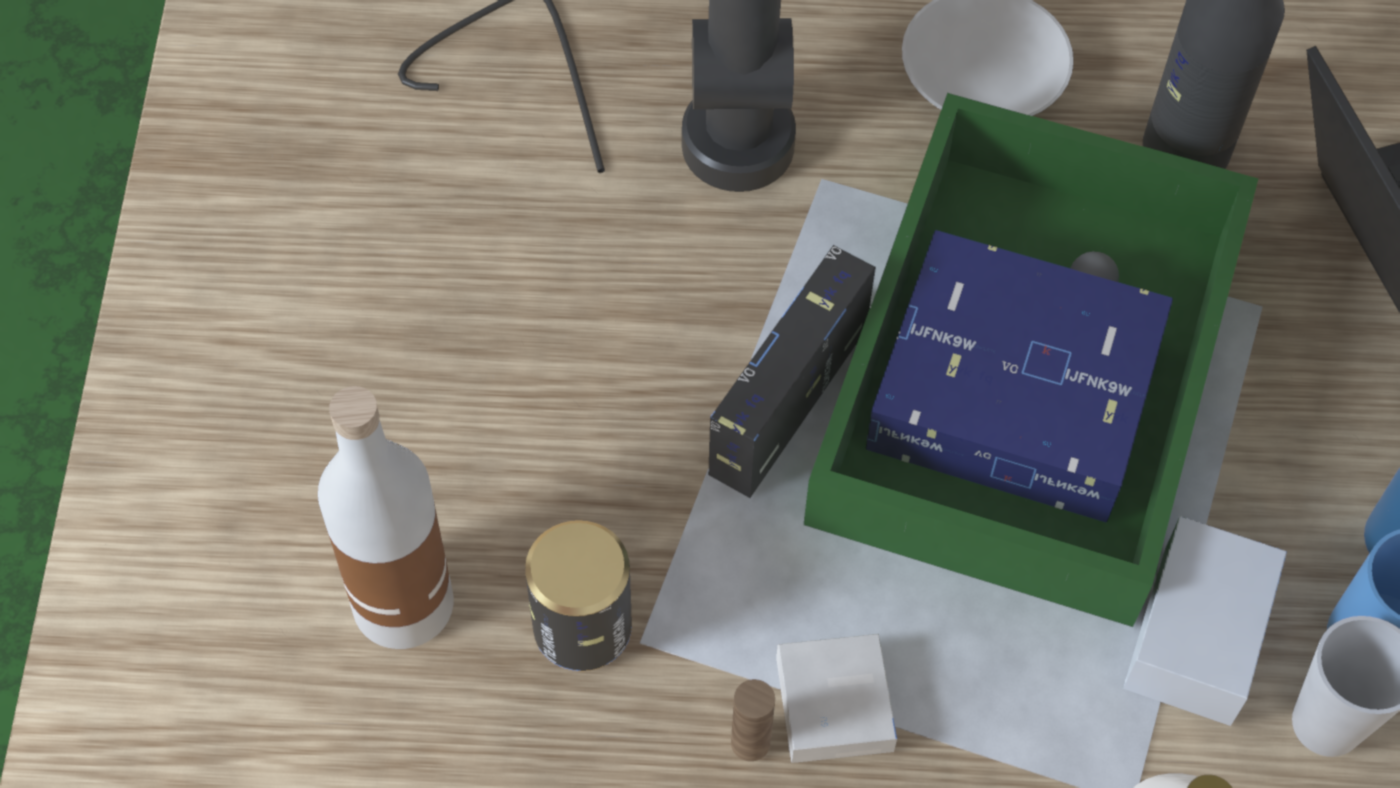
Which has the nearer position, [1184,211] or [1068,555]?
[1068,555]

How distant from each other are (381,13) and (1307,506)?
0.894 m

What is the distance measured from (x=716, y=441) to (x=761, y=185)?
0.928 feet

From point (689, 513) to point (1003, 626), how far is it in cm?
25.4

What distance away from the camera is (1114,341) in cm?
169.2

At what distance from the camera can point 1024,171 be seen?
1828 millimetres

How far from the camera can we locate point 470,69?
6.224ft

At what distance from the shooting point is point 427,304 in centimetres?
177.8

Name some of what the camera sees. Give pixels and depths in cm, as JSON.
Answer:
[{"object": "bowl", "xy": [988, 53], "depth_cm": 190.8}]

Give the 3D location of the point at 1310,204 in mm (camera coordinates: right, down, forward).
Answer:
(514, -159, 1837)

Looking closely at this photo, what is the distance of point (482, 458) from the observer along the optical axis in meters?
1.708

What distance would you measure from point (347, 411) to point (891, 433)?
0.471m

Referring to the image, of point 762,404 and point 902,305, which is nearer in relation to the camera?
point 762,404

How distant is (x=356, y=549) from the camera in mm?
1483

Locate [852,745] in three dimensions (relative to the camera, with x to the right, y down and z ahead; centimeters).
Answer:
(10.9, 25.2, 156.8)

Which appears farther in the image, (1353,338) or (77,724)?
(1353,338)

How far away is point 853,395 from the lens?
165.2 cm

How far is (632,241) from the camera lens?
71.28 inches
